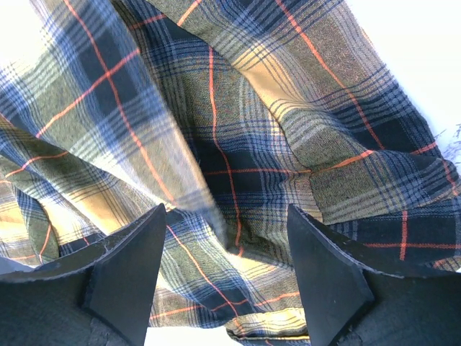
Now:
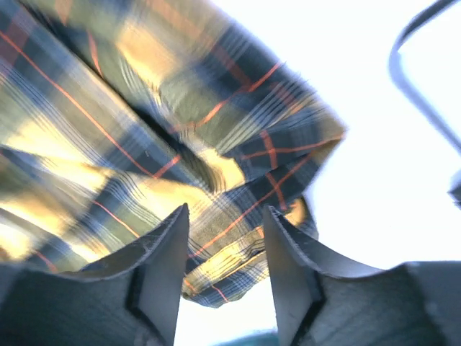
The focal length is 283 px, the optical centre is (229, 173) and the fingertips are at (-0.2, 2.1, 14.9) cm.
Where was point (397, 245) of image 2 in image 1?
out of view
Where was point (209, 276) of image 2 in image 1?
[263, 325]
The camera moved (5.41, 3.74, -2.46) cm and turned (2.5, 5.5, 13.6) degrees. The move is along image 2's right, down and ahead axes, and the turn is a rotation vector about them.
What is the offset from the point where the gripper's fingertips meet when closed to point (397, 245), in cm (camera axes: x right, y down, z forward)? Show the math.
Match in image 1: out of view, so can't triangulate
Estimated depth ≈ 23.7 cm
Right of the camera ≈ 14.4 cm
Down from the camera ≈ 6.1 cm
Offset = (right, down, depth) - fingertips = (14.4, 6.1, 23.7) - (-0.2, 2.1, 14.9) = (14.6, 4.0, 8.8) cm
Between the fingers? no
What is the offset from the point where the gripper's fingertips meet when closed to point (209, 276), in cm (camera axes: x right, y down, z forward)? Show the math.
Match in image 1: (263, 325)
Lens distortion: small
Corrected for the turn = (263, 325) rotated by (-2.5, -5.5, -13.6) degrees = (273, 330)
Disparity in x = 273 - 209 = 64 px
Pixels from centre = 273 - 229 = 44 px
Depth = (focal length × move right - pixels from centre × move ahead) / disparity = (283 × 5.41 - 44 × (-2.46)) / 64 = (1531.03 - (-108.24)) / 64 = 1639.27 / 64 = 25.6 cm
Right of the camera = (x - centre x) × depth / focal length = (209 - 229) × 25.6 / 283 = -1.8 cm
Down from the camera = (y - centre y) × depth / focal length = (276 - 173) × 25.6 / 283 = 9.3 cm
Offset = (right, down, depth) - fingertips = (-1.8, 9.3, 25.6) - (-0.2, 2.1, 14.9) = (-1.6, 7.2, 10.7) cm
Between the fingers? no
